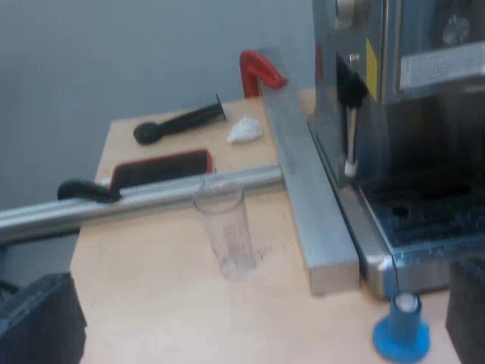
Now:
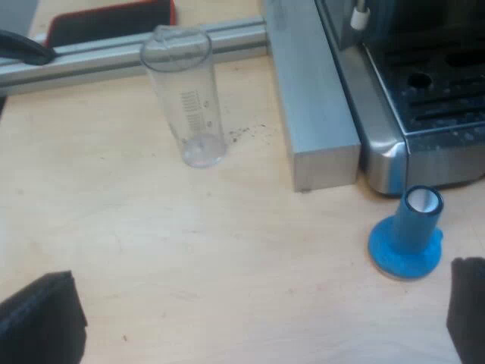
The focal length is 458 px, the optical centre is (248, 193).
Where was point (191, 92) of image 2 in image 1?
[232, 224]
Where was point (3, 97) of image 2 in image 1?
[78, 228]
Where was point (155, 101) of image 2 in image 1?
[198, 228]
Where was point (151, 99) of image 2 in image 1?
[195, 227]
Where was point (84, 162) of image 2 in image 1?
[144, 278]
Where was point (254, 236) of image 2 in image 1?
[281, 334]
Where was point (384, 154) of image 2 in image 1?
[378, 266]
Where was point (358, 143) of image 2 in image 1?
[357, 258]
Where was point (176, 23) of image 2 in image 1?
[211, 168]
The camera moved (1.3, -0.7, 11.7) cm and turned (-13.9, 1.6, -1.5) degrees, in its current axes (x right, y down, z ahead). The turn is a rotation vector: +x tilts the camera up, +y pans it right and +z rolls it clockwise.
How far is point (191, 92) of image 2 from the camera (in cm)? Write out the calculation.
Same point in image 1: (232, 224)
Lens distortion: small
Without the rotation = (232, 224) rotated by (13.9, -1.6, 1.5) degrees = (219, 111)
Disparity in x = 219 - 191 = 28 px
Pixels from centre = 219 - 248 = -29 px
Depth = (focal length * move right - pixels from centre * move ahead) / disparity = (458 * 1.3 - (-29) * 11.7) / 28 = (595.4 - (-339.3)) / 28 = 934.7 / 28 = 33.4 cm
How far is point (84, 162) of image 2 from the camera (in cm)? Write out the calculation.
Same point in image 1: (144, 278)
Lens distortion: small
Without the rotation = (144, 278) rotated by (13.9, -1.6, 1.5) degrees = (131, 163)
Disparity in x = 131 - 84 = 47 px
Pixels from centre = 131 - 248 = -117 px
Depth = (focal length * move right - pixels from centre * move ahead) / disparity = (458 * 1.3 - (-117) * 11.7) / 47 = (595.4 - (-1368.9)) / 47 = 1964.3 / 47 = 41.8 cm
